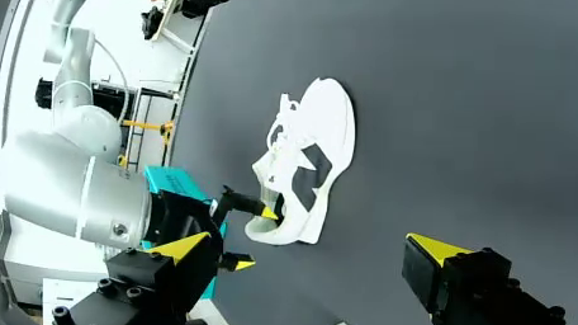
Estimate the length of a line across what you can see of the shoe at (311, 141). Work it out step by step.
True size ≈ 29.0 cm
Opposite edges: (269, 242), (336, 82)
Size in pixels = √((336 − 269)² + (242 − 82)²) = 173 px
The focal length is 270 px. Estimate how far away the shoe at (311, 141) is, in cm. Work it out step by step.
Depth = focal length × true size ÷ size in pixels = 270 × 29.0 ÷ 173 = 45.3 cm
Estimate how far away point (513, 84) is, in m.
0.267
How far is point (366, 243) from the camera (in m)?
0.383
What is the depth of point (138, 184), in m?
0.248
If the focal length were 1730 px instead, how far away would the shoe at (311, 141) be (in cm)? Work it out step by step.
Depth = focal length × true size ÷ size in pixels = 1730 × 29.0 ÷ 173 = 290.0 cm
